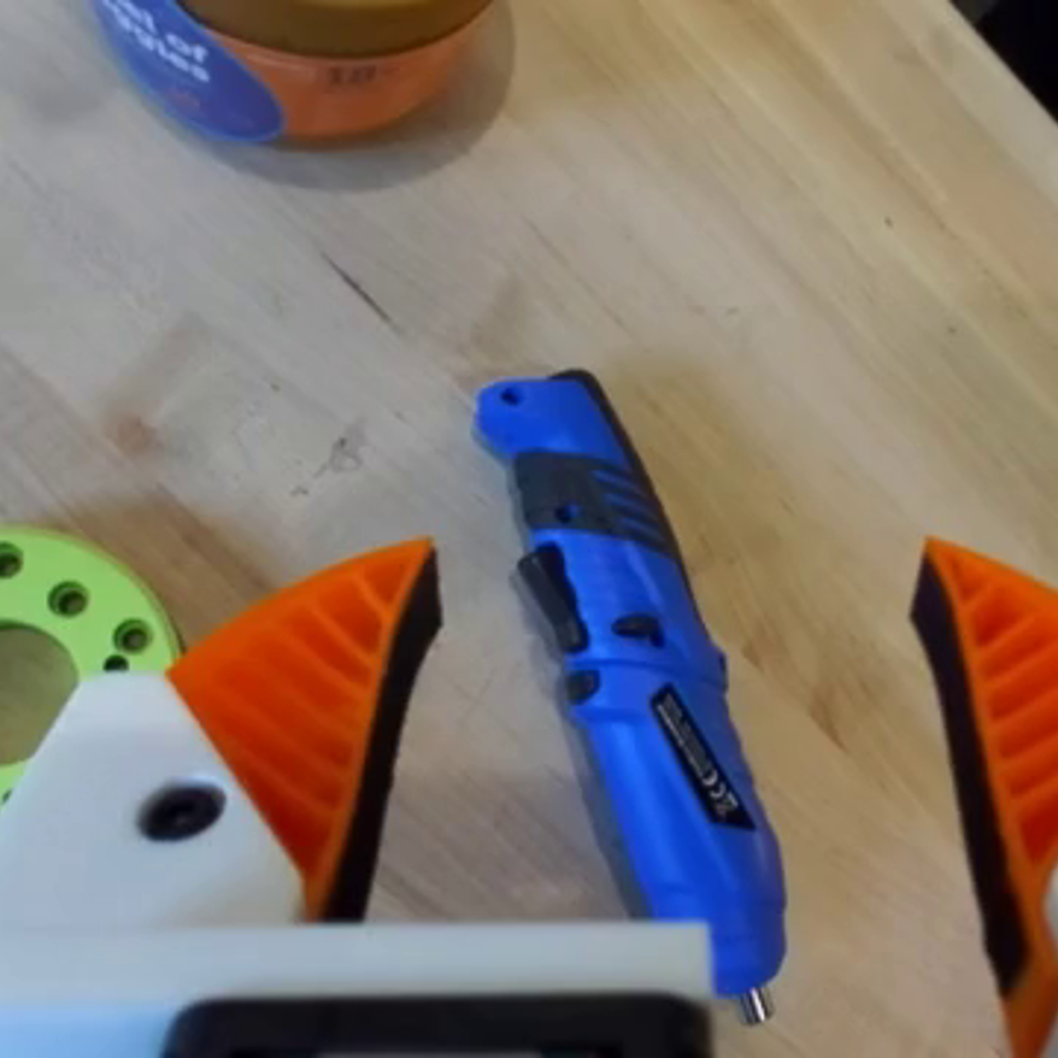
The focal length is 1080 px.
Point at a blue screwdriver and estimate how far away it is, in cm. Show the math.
Pixel: (636, 692)
Opposite edges: (550, 376), (734, 999)
Apparent span = √((734 - 550)² + (999 - 376)²) = 650 px
Physical span ≈ 20.4 cm
Distance = focal length · physical span / apparent span = 1080 · 20.4 / 650 = 33.9 cm
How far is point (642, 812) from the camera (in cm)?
32.7
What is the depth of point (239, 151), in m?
0.351
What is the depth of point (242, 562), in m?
0.328
